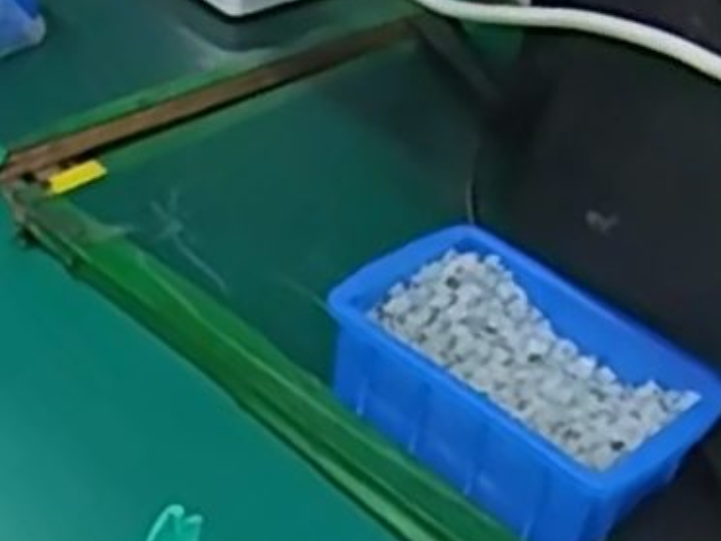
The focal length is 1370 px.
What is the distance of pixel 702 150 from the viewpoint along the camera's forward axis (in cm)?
52.5

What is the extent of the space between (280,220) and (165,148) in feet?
0.254

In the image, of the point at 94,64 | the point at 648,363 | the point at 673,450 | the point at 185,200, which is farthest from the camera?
the point at 94,64

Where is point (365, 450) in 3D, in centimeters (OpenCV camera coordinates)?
(0.2, 7.5, 56.9)

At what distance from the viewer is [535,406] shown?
0.565 m

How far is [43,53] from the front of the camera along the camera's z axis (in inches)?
32.36

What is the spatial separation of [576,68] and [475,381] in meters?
0.135

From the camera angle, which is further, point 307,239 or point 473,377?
point 307,239

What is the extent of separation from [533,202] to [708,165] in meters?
0.109

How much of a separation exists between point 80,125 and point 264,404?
244 mm

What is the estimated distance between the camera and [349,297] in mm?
581

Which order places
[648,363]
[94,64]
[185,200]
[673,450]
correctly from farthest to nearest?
[94,64]
[185,200]
[648,363]
[673,450]

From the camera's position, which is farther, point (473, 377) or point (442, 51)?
point (442, 51)

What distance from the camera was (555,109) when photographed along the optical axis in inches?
23.23

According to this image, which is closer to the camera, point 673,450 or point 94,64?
point 673,450

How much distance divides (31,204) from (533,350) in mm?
267

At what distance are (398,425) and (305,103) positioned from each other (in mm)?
274

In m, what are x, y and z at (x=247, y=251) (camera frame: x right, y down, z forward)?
(-0.063, -0.011, 0.761)

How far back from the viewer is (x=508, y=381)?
22.82 inches

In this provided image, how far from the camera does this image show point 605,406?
0.572m

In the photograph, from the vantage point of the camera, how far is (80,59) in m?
0.834

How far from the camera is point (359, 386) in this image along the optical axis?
582 millimetres

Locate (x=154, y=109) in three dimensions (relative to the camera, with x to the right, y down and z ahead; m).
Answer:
(-0.118, -0.092, 0.780)
